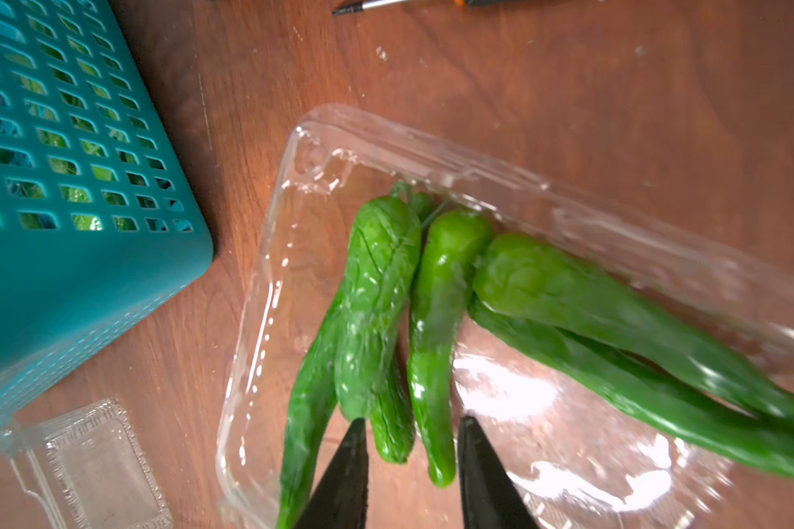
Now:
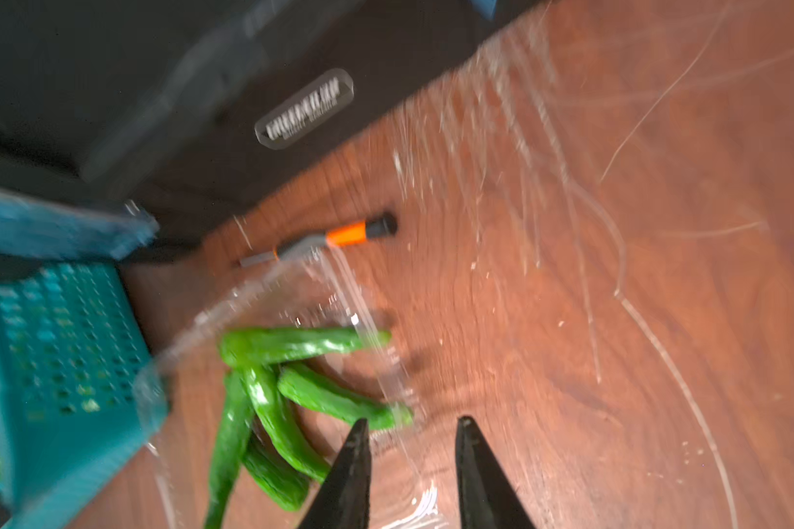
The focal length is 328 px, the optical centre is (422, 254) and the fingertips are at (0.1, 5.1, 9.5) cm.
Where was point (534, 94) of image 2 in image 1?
out of view
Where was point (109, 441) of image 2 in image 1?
[128, 288]
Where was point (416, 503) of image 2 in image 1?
[631, 481]
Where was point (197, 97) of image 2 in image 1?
out of view
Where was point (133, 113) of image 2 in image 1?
out of view
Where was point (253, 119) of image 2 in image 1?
out of view
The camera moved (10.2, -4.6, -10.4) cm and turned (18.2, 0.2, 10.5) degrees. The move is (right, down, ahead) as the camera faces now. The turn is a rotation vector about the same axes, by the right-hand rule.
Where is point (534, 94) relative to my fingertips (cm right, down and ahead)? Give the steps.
Match in image 1: out of view, so can't triangulate
Estimated depth ≈ 19.2 cm
Right of the camera ≈ 6.6 cm
Down from the camera ≈ -8.7 cm
Offset = (right, down, depth) − fingertips = (6.6, -8.7, 19.2) − (0.1, 5.1, 9.5) = (6.5, -13.8, 9.7) cm
Between the fingers? no
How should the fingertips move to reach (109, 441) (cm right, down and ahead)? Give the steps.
Match in image 1: (128, 288)
Lens distortion: small, but non-square pixels can throw off triangulation
Estimated depth ≈ 22.9 cm
Right of the camera ≈ -21.9 cm
Down from the camera ≈ 12.2 cm
Offset = (right, down, depth) − fingertips = (-21.9, 12.2, 22.9) − (0.1, 5.1, 9.5) = (-22.0, 7.1, 13.4) cm
Between the fingers? no
